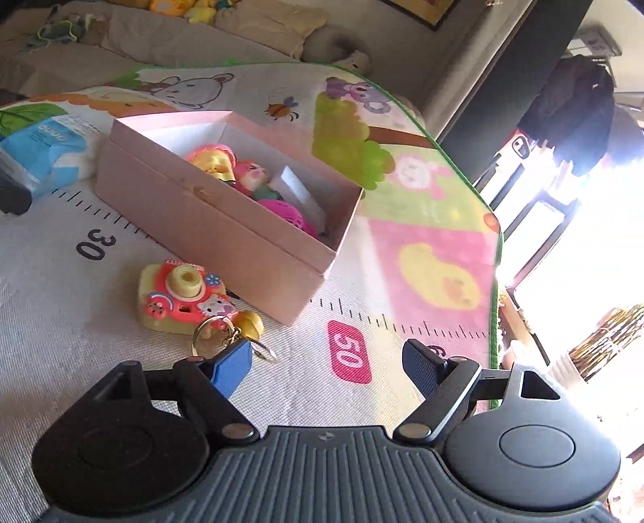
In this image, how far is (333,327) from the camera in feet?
0.767

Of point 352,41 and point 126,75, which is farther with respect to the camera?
point 352,41

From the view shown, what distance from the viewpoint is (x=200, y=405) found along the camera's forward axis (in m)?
0.064

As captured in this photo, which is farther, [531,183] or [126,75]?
[531,183]

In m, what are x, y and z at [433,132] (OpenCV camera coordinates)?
(0.329, -0.426, 0.804)

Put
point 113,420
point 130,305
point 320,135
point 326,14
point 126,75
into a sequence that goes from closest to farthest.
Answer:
1. point 113,420
2. point 130,305
3. point 320,135
4. point 126,75
5. point 326,14

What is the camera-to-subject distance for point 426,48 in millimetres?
1064

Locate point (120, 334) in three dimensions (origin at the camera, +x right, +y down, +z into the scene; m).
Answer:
(-0.110, 0.034, 0.132)

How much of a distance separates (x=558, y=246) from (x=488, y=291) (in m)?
2.586

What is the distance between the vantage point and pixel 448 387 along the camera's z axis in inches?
2.86

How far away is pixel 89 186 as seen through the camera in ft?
0.626

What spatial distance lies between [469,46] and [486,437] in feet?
3.381

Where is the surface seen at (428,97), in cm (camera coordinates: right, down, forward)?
(32.2, -55.0, 78.8)

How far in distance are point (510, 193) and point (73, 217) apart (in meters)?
3.915

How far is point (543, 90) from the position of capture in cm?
99.0

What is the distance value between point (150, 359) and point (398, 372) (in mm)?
183

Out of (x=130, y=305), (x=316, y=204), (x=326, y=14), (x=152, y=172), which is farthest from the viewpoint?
(x=326, y=14)

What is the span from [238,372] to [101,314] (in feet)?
0.317

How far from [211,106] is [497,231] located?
2.084 feet

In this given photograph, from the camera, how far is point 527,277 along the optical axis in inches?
93.12

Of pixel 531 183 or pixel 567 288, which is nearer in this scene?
pixel 567 288

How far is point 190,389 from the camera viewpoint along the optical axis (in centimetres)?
7.0

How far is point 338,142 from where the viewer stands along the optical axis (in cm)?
51.5
